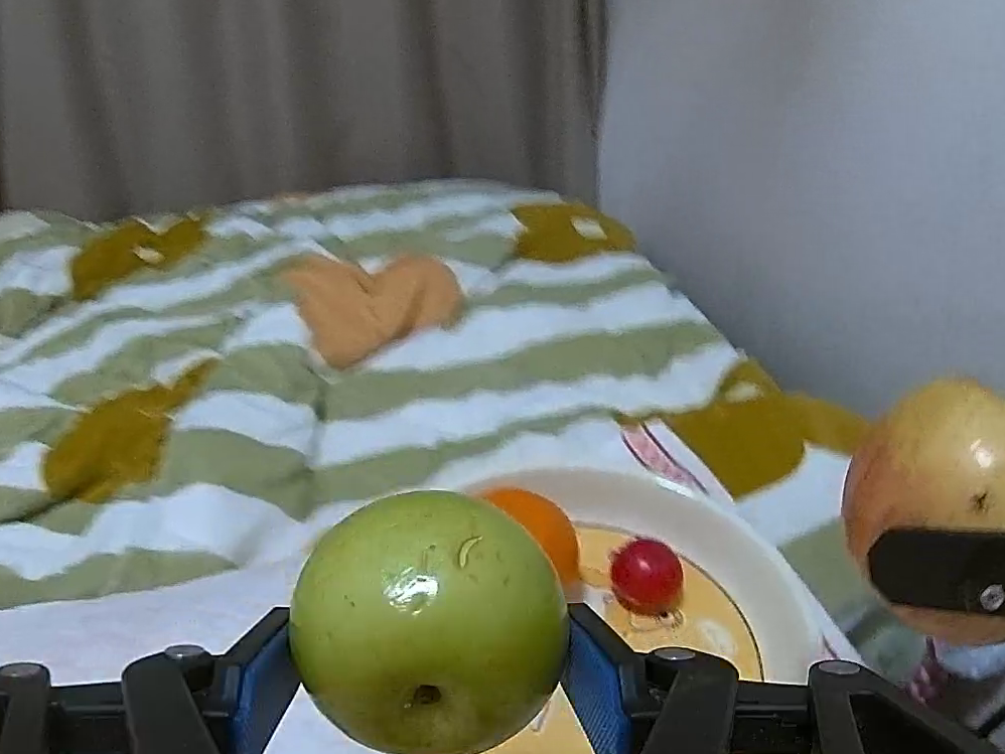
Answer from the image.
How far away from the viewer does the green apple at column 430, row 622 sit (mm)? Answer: 120 millimeters
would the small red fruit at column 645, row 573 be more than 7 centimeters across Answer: no
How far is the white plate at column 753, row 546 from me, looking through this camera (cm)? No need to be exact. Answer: 32 centimeters
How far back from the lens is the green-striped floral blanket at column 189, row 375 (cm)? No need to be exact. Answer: 77 centimeters
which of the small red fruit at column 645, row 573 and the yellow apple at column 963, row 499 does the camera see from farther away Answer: the small red fruit
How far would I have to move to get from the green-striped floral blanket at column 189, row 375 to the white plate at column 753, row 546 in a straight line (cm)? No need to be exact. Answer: 62 centimeters
